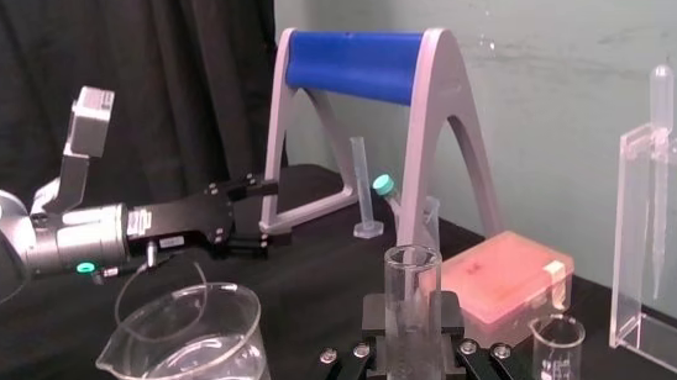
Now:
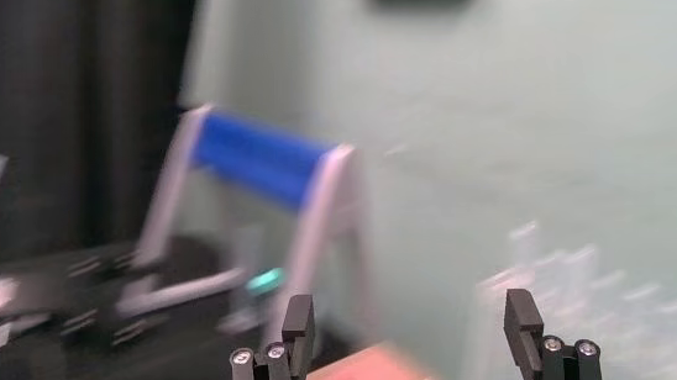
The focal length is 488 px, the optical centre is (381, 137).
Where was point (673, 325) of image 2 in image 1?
out of view
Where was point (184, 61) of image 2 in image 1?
[264, 2]
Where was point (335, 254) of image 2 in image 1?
[444, 166]
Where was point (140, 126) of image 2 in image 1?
[236, 69]
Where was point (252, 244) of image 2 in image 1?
[363, 154]
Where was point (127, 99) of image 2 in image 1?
[220, 45]
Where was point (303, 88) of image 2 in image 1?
[384, 4]
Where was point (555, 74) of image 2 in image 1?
out of view
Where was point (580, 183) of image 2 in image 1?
out of view
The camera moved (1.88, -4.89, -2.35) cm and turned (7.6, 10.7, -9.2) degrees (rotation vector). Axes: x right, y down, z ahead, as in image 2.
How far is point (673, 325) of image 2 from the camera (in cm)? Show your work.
In image 1: out of view, so can't triangulate
Estimated depth ≈ 33.9 cm
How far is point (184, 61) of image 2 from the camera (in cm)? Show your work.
In image 1: (264, 2)
Lens distortion: small
Corrected for the turn = (264, 2) rotated by (-7.6, -10.7, 9.2) degrees = (187, 39)
Disparity in y = 39 - 61 = -22 px
Pixels from centre = 39 - 137 = -98 px
Depth = (focal length * move down - pixels from centre * move ahead) / disparity = (488 * (-4.89) - (-98) * (-2.35)) / (-22) = (-2386.32 - 230.3) / (-22) = -2616.62 / (-22) = 118.9 cm
